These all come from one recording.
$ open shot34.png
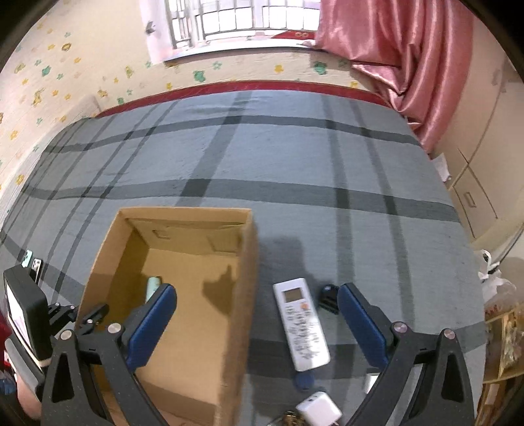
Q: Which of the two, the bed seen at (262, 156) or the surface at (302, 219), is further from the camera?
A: bed seen at (262, 156)
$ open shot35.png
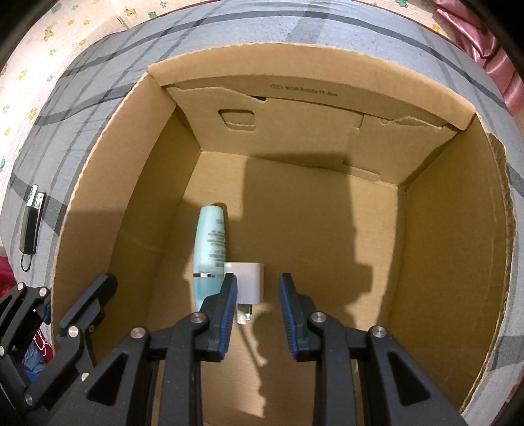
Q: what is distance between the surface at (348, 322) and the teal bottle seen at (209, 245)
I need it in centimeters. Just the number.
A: 13
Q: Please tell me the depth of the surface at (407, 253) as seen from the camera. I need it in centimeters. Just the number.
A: 13
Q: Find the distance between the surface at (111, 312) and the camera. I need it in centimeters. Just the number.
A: 11
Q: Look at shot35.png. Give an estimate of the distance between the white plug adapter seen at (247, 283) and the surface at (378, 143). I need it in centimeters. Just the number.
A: 13
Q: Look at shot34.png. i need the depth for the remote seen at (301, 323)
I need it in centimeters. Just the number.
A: 25
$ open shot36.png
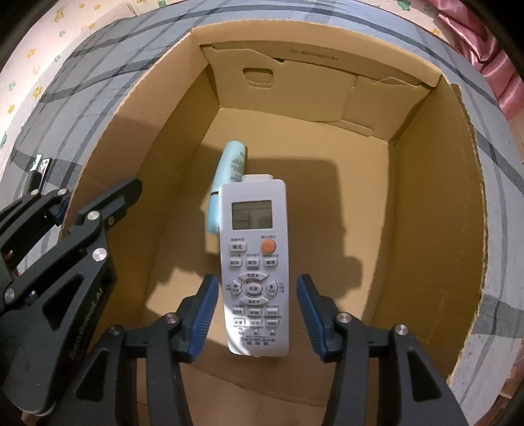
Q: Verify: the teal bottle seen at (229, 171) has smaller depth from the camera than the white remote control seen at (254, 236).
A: No.
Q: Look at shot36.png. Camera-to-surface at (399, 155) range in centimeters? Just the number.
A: 16
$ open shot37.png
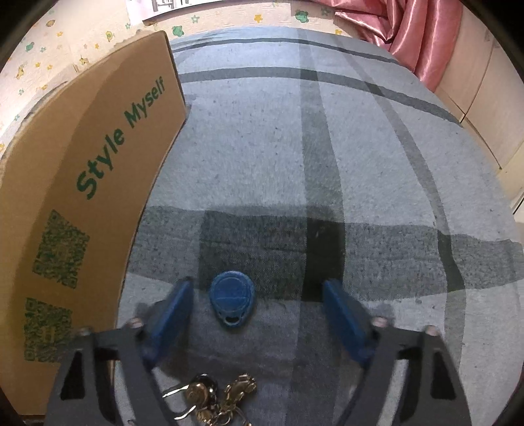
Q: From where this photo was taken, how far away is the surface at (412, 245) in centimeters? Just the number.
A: 12
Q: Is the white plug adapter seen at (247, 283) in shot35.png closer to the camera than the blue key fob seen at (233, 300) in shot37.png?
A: No.
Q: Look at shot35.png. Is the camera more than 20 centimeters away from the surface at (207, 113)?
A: No.
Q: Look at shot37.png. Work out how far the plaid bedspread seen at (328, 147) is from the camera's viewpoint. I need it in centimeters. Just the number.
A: 16
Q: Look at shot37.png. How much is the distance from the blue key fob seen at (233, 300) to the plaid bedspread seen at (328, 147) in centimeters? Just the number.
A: 15
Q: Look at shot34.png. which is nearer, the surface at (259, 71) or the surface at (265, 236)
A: surface at (265, 236)
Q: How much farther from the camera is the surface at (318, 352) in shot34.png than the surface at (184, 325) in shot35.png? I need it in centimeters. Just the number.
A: 15
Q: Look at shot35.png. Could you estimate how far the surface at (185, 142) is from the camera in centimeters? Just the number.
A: 16
